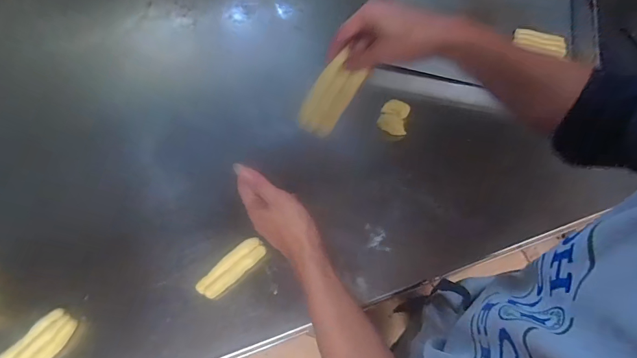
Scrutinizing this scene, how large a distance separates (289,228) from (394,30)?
23.9 centimetres

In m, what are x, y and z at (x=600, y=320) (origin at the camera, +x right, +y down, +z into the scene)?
(0.181, 0.091, 0.233)

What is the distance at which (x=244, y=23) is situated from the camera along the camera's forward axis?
2.664 feet

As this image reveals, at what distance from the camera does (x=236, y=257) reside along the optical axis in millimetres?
539

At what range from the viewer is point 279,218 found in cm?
39.8

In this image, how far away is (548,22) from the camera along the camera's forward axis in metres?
0.935

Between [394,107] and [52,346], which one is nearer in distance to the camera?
[52,346]

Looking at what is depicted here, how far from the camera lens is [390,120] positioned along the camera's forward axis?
662 mm

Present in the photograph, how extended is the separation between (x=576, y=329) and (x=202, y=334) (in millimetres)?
435

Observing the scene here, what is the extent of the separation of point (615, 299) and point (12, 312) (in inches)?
27.58

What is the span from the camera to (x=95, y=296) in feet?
1.726

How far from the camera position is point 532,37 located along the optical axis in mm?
764

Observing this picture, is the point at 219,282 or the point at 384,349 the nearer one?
the point at 384,349

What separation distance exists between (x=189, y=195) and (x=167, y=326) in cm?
21.3

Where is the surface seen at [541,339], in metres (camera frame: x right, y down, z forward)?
(0.155, 0.112, 0.253)

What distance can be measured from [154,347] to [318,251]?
291mm

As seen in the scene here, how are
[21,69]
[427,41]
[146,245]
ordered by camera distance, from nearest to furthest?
[427,41] → [146,245] → [21,69]

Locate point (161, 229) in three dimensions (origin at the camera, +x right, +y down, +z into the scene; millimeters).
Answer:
(-257, 83, 596)

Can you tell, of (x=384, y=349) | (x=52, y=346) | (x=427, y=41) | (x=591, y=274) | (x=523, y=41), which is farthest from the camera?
(x=523, y=41)

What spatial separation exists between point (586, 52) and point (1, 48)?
1555mm

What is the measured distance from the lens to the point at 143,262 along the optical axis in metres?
0.559

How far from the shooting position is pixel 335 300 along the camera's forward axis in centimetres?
36.3

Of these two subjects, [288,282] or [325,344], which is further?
[288,282]
